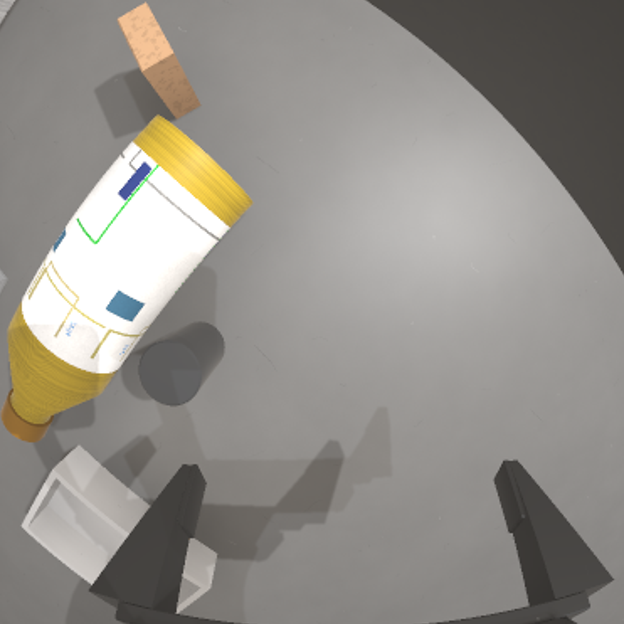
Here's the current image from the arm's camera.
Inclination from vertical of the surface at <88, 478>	0 degrees
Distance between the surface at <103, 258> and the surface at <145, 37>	0.098 m
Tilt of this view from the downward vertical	7 degrees
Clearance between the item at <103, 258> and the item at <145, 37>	0.014 m
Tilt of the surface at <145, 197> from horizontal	7 degrees
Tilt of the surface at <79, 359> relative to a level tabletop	39 degrees
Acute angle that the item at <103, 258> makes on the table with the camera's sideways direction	47 degrees
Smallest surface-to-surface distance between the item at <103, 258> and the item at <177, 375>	0.010 m
